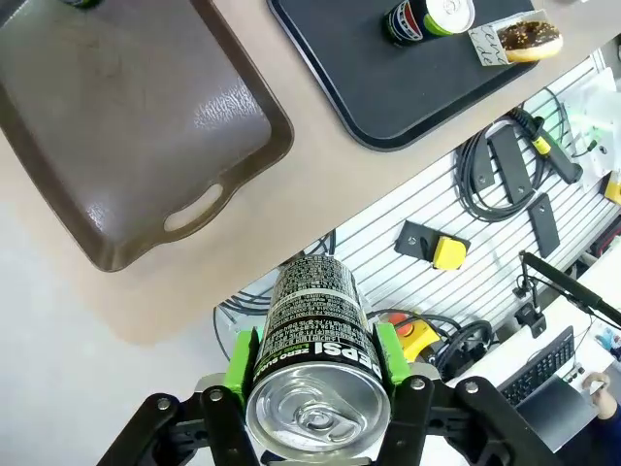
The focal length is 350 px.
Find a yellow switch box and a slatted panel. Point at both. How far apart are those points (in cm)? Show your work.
Yellow switch box: pixel (448, 254), depth: about 61.5 cm
Slatted panel: pixel (388, 228), depth: about 61.2 cm
Gap in the image plane: about 12.6 cm
Depth gap = 61.5 - 61.2 = 0.3 cm
Distance = sqrt(gap in the image plane^2 + depth gap^2) = sqrt(12.6^2 + 0.3^2) = 12.6 cm
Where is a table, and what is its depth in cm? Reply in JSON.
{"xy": [320, 165], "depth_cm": 40.2}
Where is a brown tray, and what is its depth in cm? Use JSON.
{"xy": [127, 127], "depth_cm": 34.4}
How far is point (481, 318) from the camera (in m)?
0.746
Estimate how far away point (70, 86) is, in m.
0.311
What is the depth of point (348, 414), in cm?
11.7
